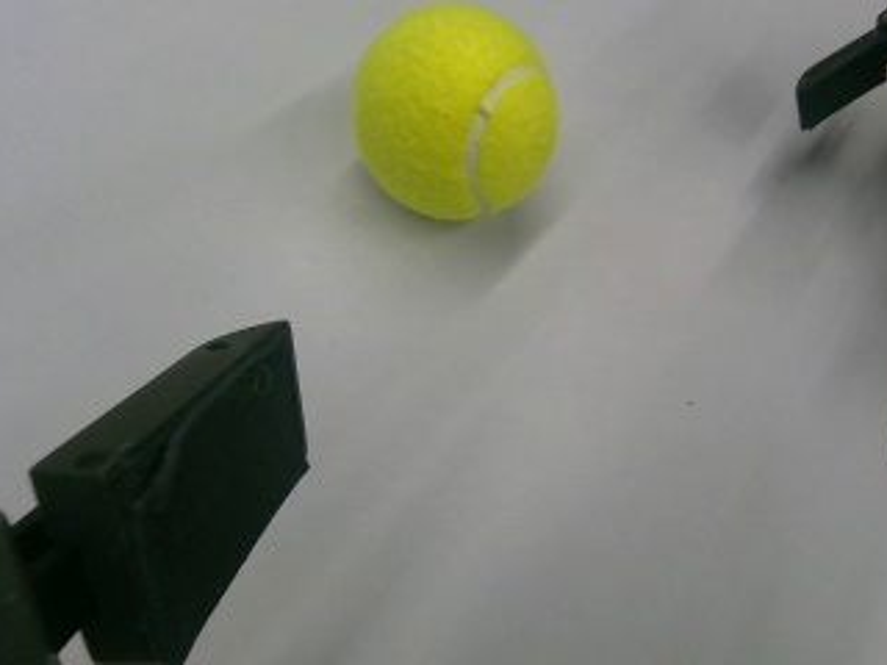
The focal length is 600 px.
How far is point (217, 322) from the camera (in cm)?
18.3
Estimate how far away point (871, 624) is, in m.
0.199
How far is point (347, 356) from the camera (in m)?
0.190
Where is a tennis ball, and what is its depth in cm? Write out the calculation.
Pixel: (455, 117)
Endpoints: (353, 113), (555, 113)
Size in the image = 555 - 353 = 202 px
Real size ≈ 6.1 cm
Distance from the camera = focal length · real size / size in the image = 600 · 6.1 / 202 = 18.1 cm
